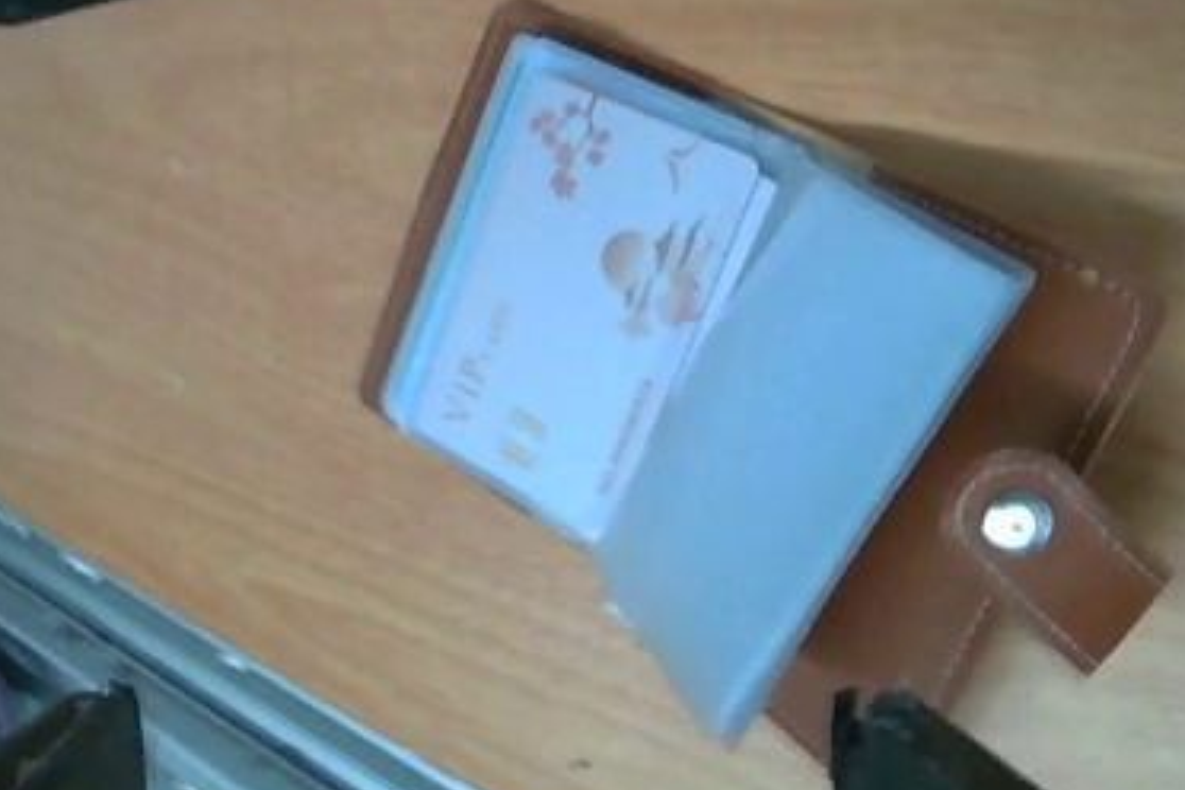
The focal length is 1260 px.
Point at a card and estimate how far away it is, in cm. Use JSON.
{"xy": [587, 272], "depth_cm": 26.3}
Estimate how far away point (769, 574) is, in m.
0.210
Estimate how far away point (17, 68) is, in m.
0.401
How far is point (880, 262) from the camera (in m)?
0.210
